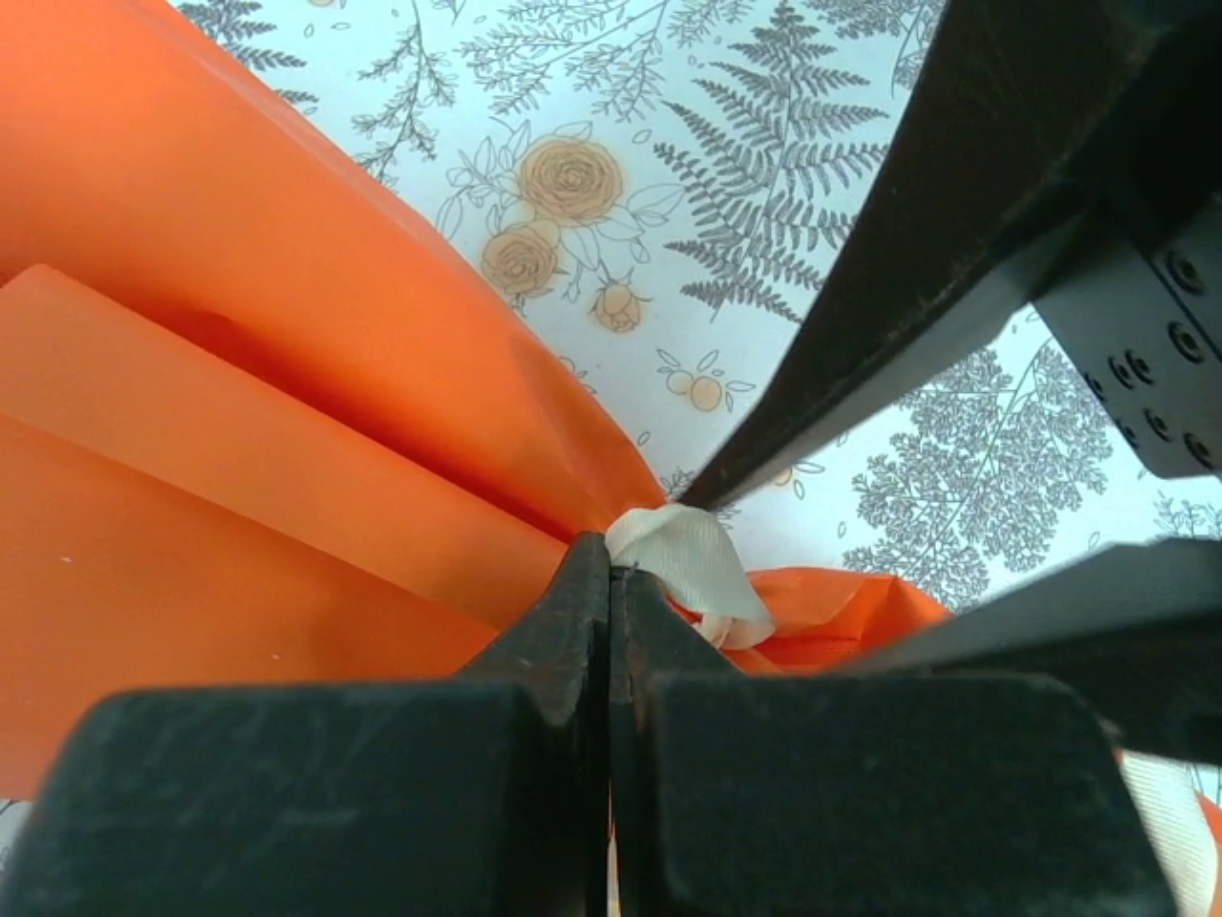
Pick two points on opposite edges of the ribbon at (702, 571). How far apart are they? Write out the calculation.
Actual size ≈ 3.7 cm
Edge pixels: (628, 512), (773, 628)
Apparent size = √((773 − 628)² + (628 − 512)²) = 186 px
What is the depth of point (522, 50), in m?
0.30
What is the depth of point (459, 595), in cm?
14.1
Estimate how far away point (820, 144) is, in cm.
30.3
